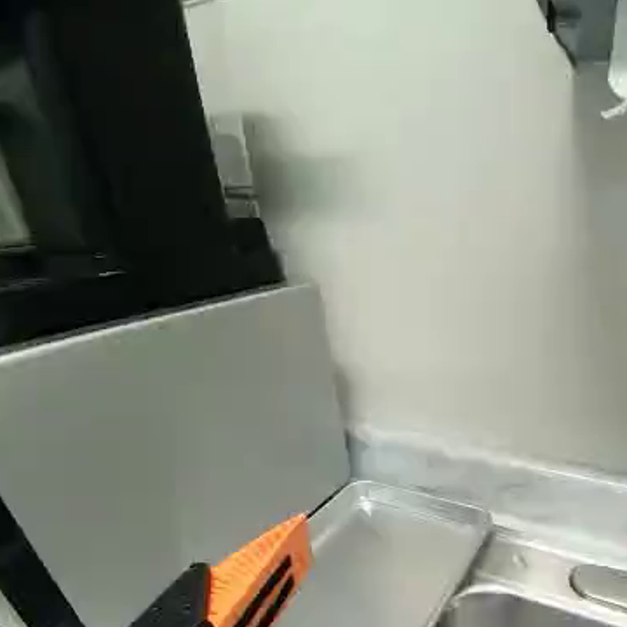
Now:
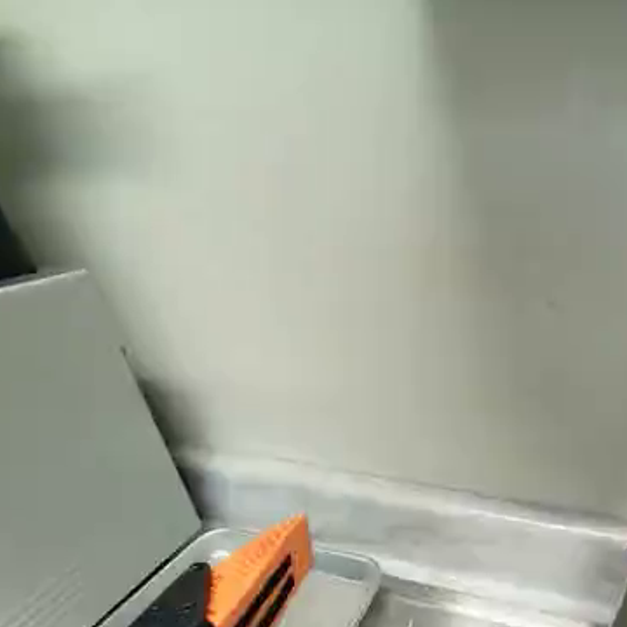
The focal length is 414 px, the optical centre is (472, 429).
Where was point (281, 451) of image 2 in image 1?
[415, 424]
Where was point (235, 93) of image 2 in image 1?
[433, 170]
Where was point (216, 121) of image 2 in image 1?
[416, 187]
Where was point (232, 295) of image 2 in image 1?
[402, 305]
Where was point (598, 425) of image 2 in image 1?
out of view
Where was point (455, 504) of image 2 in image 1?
[553, 468]
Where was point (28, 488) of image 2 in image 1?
[276, 426]
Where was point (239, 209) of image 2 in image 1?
[420, 246]
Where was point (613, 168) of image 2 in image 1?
out of view
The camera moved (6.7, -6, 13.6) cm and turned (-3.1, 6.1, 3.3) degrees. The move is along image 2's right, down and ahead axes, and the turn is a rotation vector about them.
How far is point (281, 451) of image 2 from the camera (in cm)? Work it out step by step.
Match in image 1: (415, 424)
Lens distortion: small
Without the rotation = (415, 424) rotated by (3.1, -6.1, -3.3) degrees = (368, 406)
Disparity in x = 368 − 281 = 87 px
Pixels from centre = 368 − 472 = -104 px
Depth = (focal length × move right − pixels from centre × move ahead) ÷ disparity = (414 × 6.7 − (-104) × 13.6) ÷ 87 = (2773.8 − (-1414.4)) ÷ 87 = 4188.2 ÷ 87 = 48.1 cm
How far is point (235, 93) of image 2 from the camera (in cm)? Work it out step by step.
Match in image 1: (433, 170)
Lens distortion: too large to triangulate
Depth ≈ 30.2 cm
